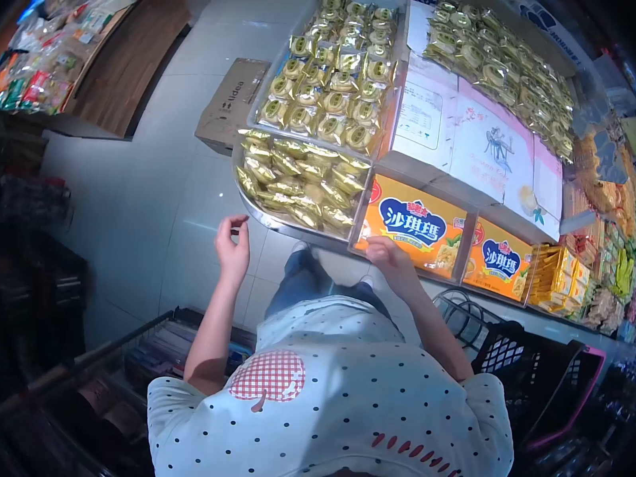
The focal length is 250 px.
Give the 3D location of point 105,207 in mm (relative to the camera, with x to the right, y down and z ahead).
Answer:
(-1454, -237, 1208)

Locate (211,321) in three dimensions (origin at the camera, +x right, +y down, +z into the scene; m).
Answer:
(-0.179, 0.139, 0.369)

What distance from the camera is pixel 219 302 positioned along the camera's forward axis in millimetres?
377

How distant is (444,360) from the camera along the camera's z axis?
334 millimetres

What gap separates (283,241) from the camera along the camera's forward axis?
1.769 metres

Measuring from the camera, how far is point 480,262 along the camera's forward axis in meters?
0.539

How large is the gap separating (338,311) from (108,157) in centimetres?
179.6

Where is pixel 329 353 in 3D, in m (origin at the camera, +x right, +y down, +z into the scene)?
(0.013, 0.120, 0.238)

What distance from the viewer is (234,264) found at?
0.387m

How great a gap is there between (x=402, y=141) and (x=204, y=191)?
4.230 ft

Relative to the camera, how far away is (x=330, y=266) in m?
1.408

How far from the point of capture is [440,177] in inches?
18.29

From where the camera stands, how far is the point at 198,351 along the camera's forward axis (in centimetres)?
34.7

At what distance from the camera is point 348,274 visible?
4.595 ft
